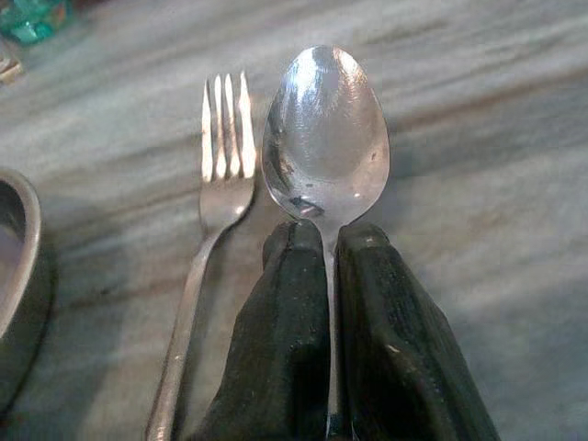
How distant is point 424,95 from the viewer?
152mm

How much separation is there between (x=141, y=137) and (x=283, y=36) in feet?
0.325

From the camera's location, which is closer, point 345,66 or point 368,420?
point 368,420

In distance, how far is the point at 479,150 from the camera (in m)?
0.128

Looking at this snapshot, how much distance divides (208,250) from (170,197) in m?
0.035

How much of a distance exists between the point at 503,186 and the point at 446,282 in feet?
0.128

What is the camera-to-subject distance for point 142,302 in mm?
120

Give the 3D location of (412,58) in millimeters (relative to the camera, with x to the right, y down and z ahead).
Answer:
(54, -72, 170)

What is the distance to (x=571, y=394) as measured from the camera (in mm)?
80

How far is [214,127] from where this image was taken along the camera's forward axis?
17.0 cm

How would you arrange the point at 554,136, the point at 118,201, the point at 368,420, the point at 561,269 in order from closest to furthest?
the point at 368,420 → the point at 561,269 → the point at 554,136 → the point at 118,201

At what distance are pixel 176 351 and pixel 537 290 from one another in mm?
98

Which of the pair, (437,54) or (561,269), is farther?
(437,54)

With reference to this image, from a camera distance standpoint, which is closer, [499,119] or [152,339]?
[152,339]

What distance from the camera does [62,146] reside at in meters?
0.194

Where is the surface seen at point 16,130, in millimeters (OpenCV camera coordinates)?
(-160, -49, 218)

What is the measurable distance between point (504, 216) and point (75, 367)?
13.4cm

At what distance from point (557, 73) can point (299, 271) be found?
0.137 m

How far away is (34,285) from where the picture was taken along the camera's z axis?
127mm

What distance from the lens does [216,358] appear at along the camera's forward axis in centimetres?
10.2

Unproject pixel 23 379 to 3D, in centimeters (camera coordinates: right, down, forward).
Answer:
(-8.2, 5.0, 11.4)

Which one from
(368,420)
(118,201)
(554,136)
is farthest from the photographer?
(118,201)

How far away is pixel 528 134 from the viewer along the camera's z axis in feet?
0.416
